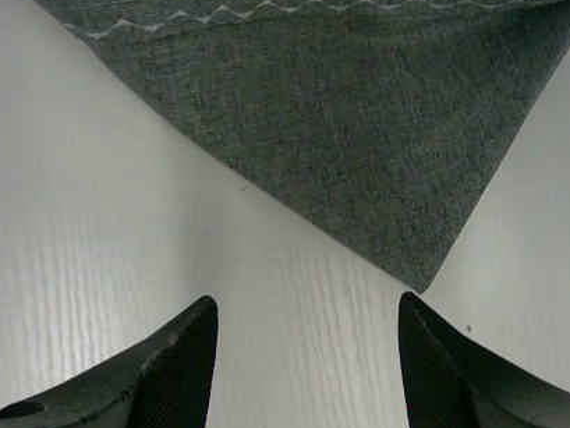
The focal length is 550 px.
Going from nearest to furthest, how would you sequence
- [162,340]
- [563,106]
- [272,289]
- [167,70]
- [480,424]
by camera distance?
[480,424] < [162,340] < [167,70] < [272,289] < [563,106]

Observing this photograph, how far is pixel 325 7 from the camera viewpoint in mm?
259

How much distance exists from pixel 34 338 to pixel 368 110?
18.1 centimetres

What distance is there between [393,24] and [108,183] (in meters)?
0.15

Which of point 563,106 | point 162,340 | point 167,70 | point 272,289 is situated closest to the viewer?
point 162,340

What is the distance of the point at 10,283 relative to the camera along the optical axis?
9.18 inches

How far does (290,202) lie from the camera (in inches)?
9.87

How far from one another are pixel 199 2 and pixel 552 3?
172 millimetres

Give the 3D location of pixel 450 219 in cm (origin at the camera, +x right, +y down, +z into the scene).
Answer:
(7.8, 0.3, 25.4)

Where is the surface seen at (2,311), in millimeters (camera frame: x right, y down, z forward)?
(-119, 41, 232)

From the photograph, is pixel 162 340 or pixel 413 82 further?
pixel 413 82

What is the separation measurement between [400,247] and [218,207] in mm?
87

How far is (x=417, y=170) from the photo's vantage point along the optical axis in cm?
25.7

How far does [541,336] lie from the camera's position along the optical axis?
0.28 metres

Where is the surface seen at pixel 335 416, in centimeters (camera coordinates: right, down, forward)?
(2.4, 9.7, 25.8)

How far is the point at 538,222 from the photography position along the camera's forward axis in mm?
281

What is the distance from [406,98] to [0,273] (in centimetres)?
19.8

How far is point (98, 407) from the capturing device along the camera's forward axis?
78mm

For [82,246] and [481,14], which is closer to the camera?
[82,246]

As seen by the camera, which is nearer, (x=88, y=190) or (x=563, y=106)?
(x=88, y=190)

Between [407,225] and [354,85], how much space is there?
0.07m

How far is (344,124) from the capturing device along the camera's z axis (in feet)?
0.85

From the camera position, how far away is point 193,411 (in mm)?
119
